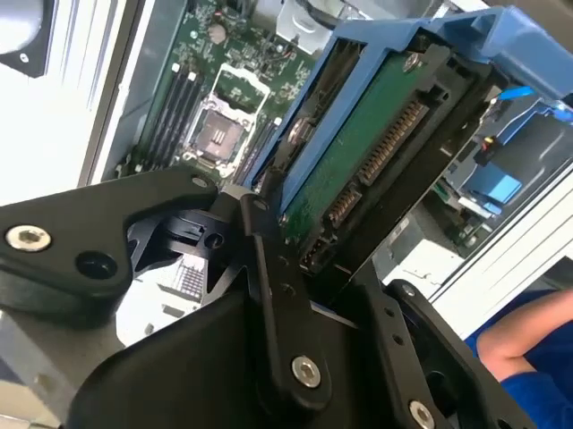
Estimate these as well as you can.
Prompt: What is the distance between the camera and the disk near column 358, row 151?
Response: Close to 4.1 inches.

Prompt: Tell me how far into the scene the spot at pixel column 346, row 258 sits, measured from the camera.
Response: It's about 4.3 inches away.

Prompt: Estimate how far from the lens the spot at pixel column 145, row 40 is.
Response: The camera is 11.8 inches from the spot at pixel column 145, row 40.

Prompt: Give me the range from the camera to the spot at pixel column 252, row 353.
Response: Its depth is about 2.8 inches.

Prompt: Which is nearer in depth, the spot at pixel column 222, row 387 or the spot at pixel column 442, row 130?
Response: Looks like the spot at pixel column 222, row 387.

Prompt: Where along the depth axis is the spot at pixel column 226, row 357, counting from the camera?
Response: Approximately 2.7 inches.

